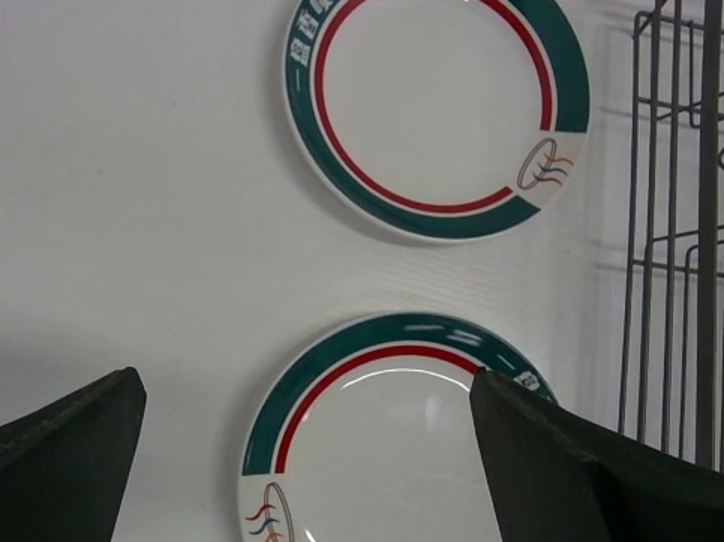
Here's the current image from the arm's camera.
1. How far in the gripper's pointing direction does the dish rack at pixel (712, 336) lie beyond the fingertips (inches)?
~5.7 in
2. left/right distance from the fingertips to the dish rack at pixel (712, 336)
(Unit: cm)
25.5 cm right
